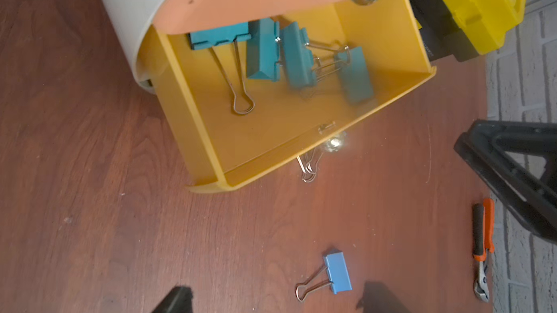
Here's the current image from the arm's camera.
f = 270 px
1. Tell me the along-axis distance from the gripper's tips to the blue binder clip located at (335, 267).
0.193 m
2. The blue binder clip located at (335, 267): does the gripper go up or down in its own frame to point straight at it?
down
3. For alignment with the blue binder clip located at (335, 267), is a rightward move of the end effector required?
yes
